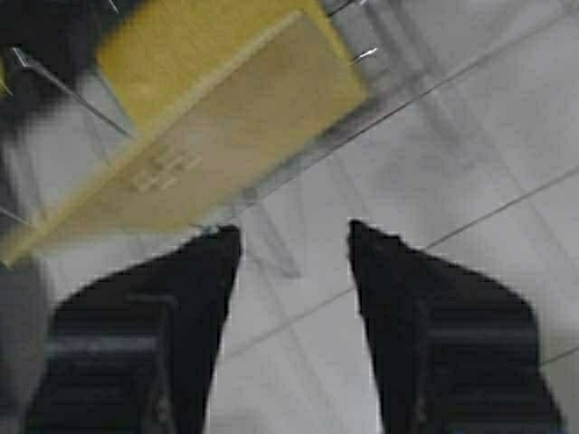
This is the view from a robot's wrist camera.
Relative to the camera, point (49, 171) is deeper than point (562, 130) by 0.48 m.
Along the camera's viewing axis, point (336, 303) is 1.27 m out.
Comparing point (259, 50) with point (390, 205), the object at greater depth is point (390, 205).
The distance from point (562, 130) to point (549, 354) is 0.42 m.
